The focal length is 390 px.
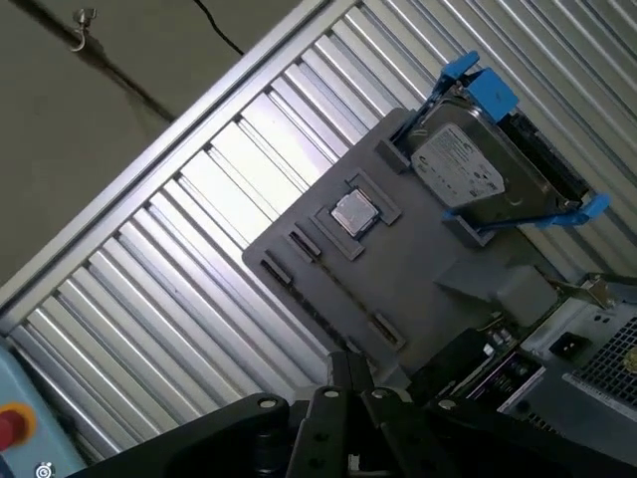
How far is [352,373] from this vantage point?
0.14m

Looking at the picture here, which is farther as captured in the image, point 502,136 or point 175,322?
point 175,322

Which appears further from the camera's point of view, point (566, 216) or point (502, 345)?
point (502, 345)

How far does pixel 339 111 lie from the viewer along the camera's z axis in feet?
1.21

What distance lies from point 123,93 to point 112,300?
2.853 feet

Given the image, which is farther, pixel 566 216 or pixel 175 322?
pixel 175 322

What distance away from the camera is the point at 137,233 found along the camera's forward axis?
0.36 meters

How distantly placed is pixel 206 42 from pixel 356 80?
0.83 metres

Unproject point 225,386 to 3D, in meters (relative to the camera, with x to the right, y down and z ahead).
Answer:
(-0.088, 0.135, 0.369)

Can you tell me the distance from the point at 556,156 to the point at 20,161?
1.23m

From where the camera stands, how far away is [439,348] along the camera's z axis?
36.5cm

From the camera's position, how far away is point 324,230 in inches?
13.79

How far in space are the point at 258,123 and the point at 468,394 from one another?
319 mm

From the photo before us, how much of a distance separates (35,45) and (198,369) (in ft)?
3.65

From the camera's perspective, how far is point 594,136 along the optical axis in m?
0.38

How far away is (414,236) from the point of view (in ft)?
1.19

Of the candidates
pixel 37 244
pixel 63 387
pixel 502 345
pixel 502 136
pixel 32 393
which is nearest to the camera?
pixel 502 136

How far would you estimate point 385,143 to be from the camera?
0.33 m

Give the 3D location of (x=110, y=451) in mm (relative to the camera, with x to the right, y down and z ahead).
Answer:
(-192, 192, 358)

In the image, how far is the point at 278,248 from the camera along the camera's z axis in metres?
0.36

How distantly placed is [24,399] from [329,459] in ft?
1.23

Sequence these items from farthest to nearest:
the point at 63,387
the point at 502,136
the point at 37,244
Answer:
1. the point at 37,244
2. the point at 63,387
3. the point at 502,136

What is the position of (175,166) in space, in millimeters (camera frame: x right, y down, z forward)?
(-133, -71, 363)
